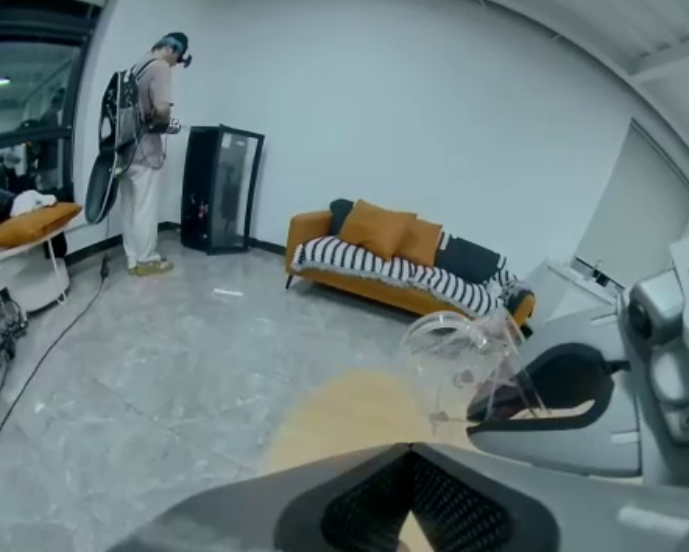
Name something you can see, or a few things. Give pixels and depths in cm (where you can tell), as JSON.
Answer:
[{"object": "person", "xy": [147, 153]}, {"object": "orange sofa", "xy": [396, 265], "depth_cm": 145.2}]

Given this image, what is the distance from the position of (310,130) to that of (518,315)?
2055 mm

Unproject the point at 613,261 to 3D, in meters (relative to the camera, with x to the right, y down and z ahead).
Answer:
(2.517, -0.298, 1.389)

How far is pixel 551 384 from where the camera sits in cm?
10.0

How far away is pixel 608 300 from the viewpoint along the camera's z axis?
1.087m

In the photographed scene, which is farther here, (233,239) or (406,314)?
(233,239)

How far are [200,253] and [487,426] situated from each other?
90.50 inches

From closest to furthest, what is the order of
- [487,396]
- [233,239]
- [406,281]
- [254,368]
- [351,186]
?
[487,396] → [254,368] → [406,281] → [351,186] → [233,239]

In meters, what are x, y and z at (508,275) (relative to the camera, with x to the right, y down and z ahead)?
(1.219, -0.049, 1.508)

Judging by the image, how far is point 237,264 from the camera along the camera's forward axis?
1.910 meters

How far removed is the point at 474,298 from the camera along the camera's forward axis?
1328 mm

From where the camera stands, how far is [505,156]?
1.458 meters

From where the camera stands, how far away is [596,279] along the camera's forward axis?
151.4cm

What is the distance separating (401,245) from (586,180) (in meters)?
1.645

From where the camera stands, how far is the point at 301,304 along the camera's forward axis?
152.4 cm

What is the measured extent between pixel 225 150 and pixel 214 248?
776 millimetres

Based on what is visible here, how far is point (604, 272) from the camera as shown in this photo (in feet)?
4.774

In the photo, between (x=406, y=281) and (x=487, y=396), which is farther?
(x=406, y=281)
